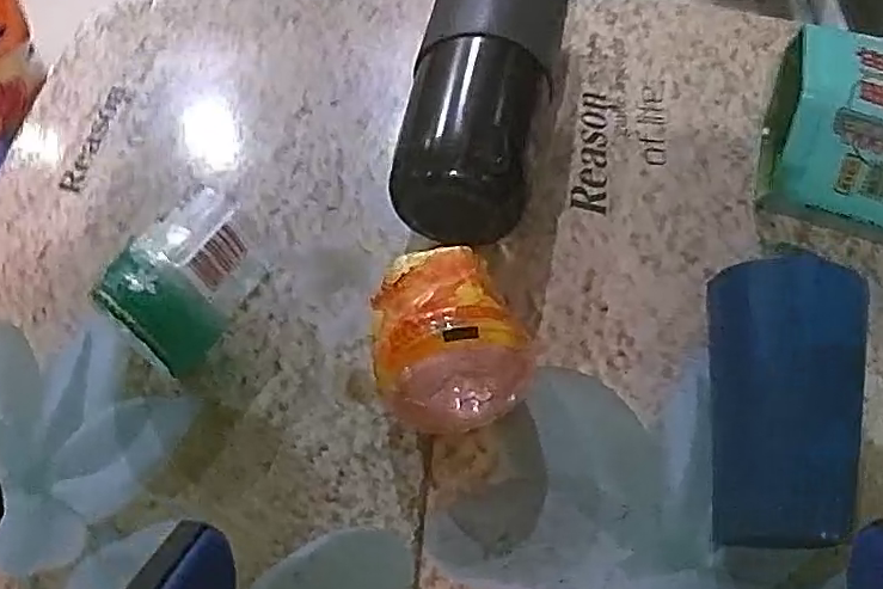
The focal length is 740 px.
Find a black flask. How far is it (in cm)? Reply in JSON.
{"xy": [480, 112], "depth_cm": 33.4}
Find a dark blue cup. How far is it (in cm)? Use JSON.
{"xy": [785, 405], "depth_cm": 28.4}
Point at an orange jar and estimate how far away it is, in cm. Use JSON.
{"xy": [453, 339], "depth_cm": 28.3}
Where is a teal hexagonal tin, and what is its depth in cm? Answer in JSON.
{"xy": [869, 136], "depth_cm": 31.8}
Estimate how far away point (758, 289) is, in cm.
30.0
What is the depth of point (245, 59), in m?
0.441
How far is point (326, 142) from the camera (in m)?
0.410
